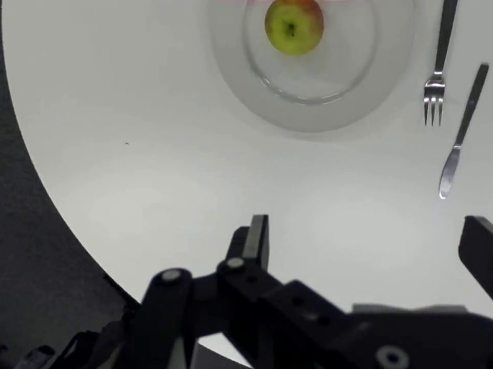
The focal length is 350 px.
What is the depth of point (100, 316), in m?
2.241
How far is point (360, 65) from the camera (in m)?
0.458
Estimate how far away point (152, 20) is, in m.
0.489
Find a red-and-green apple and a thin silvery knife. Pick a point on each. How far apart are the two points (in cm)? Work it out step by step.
Red-and-green apple: at (295, 17), depth: about 38.3 cm
Thin silvery knife: at (453, 159), depth: about 51.1 cm
Difference across the image: about 27.3 cm
Depth difference = 51.1 - 38.3 = 12.8 cm
Distance = sqrt(difference across the image^2 + depth difference^2) = sqrt(27.3^2 + 12.8^2) = 30.2 cm
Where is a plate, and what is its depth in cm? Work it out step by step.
Location: (311, 91)
Edge pixels: (218, 66), (406, 66)
Apparent size = 406 - 218 = 188 px
Real size: about 24.6 cm
Distance = focal length * real size / apparent size = 350 * 24.6 / 188 = 45.8 cm
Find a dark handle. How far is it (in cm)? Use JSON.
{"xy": [443, 18], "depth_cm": 41.5}
